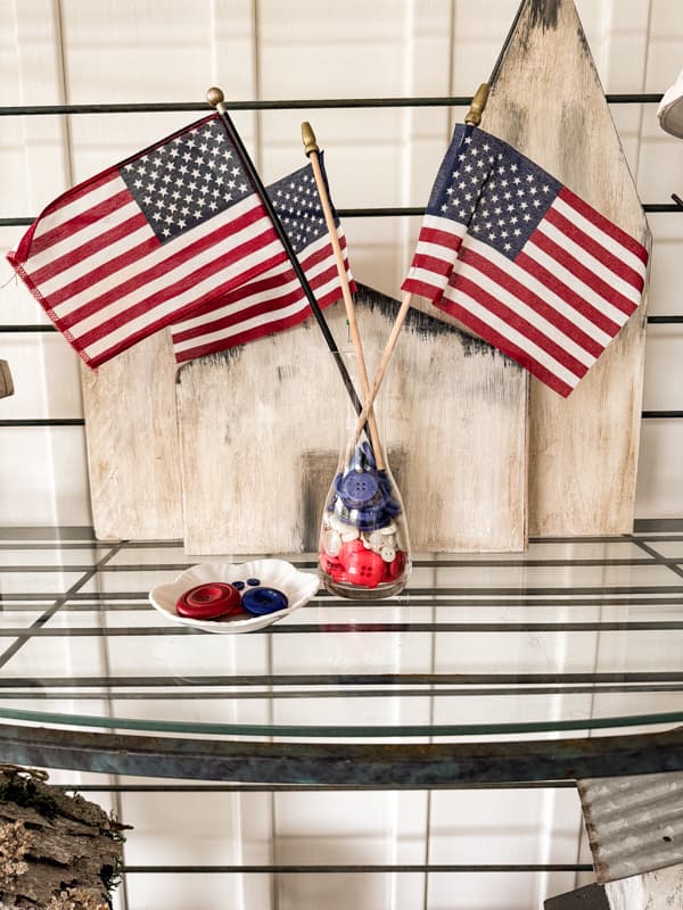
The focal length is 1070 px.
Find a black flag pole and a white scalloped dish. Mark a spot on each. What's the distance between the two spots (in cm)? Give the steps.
Black flag pole: at (281, 233), depth ≈ 70.2 cm
White scalloped dish: at (233, 573), depth ≈ 69.5 cm
Gap in the image plane ≈ 22.5 cm
Depth gap = 70.2 − 69.5 = 0.7 cm
Straight-line distance = √(gap in the image plane² + depth gap²) = √(22.5² + 0.7²) = 22.5 cm
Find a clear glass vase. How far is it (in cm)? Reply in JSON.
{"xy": [363, 512], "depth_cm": 65.6}
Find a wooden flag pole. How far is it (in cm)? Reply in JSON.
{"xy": [408, 297], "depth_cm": 69.0}
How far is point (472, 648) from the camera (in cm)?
61.2
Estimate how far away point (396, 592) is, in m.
0.674
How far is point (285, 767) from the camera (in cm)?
52.9
